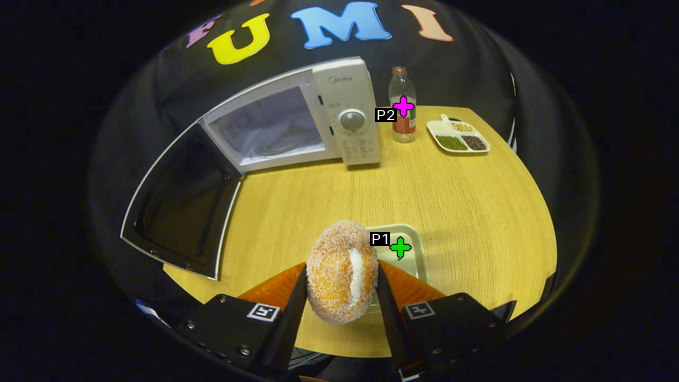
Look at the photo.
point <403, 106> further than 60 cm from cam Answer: No.
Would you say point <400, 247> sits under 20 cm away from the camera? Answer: No.
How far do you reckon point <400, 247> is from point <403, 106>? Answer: 31.8 cm.
